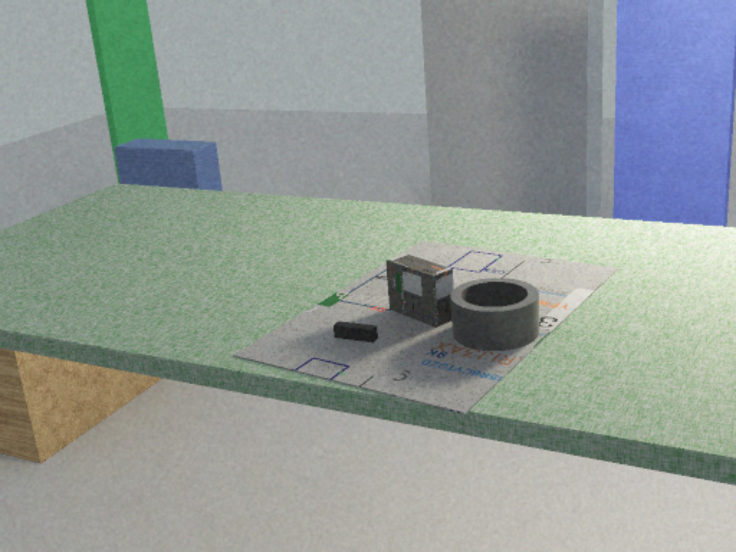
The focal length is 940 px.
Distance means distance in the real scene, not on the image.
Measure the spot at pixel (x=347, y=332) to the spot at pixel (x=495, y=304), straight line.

7 inches

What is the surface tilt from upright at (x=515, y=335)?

0°

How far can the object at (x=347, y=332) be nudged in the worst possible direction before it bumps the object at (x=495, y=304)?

3 inches

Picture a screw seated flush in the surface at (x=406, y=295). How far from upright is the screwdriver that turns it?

90°

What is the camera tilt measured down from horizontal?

21°

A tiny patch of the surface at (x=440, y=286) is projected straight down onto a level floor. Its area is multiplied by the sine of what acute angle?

1°

